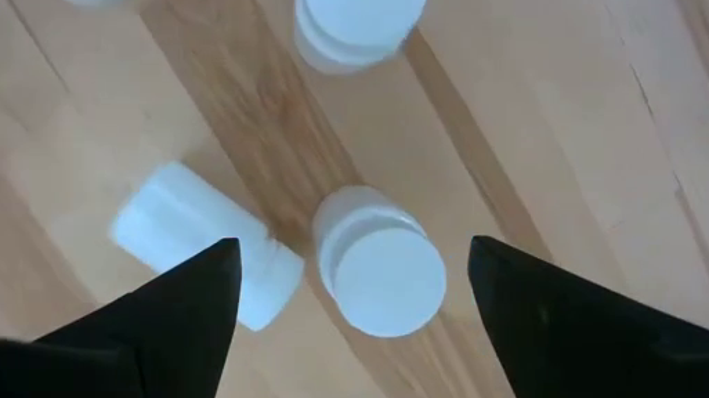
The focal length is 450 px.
What distance lies between the upright bottle @ x=383, y=267 and the tips of the gripper?
A: 0.031 meters
B: 0.087 meters
C: 0.043 meters
D: 0.061 meters
A: 0.031 meters
